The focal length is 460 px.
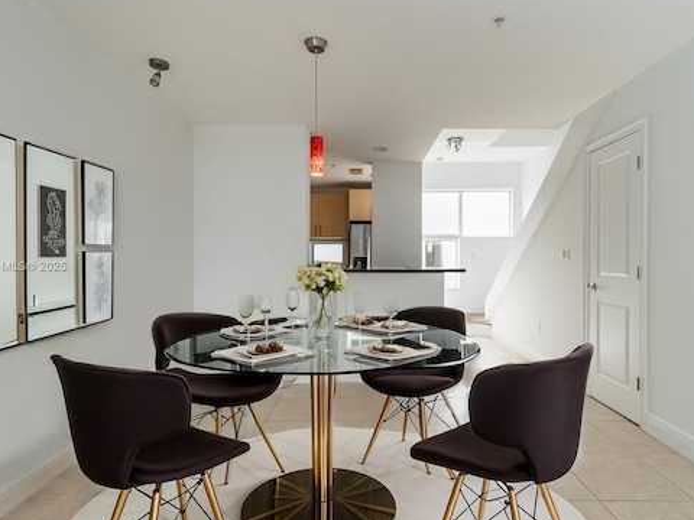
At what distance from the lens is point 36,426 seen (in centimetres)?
232

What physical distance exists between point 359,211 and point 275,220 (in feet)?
10.7

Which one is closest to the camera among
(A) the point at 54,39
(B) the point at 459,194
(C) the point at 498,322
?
(A) the point at 54,39

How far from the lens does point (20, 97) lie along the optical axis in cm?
221

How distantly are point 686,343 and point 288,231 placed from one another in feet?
10.3

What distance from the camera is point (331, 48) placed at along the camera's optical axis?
2.76 metres

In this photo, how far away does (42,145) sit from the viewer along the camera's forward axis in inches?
93.0

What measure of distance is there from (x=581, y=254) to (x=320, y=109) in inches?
101

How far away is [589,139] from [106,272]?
386 centimetres

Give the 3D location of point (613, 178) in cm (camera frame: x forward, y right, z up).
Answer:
(349, 203, 62)

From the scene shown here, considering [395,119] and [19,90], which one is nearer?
[19,90]

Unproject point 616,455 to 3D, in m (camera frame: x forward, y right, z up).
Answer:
(2.71, 1.61, -1.17)

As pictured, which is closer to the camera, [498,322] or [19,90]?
[19,90]

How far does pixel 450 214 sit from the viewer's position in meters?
8.47

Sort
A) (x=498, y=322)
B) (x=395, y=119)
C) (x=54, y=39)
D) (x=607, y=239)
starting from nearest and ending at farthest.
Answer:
(x=54, y=39) → (x=607, y=239) → (x=395, y=119) → (x=498, y=322)

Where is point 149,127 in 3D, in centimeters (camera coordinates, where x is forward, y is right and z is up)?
(353, -153, 102)

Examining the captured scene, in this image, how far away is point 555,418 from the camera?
1439 mm

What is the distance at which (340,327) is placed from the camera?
8.13ft

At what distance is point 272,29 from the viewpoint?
254 cm

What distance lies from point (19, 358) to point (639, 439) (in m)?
3.64

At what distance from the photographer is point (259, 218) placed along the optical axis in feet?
14.2

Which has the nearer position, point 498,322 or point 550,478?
point 550,478

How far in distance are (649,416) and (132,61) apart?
4138mm
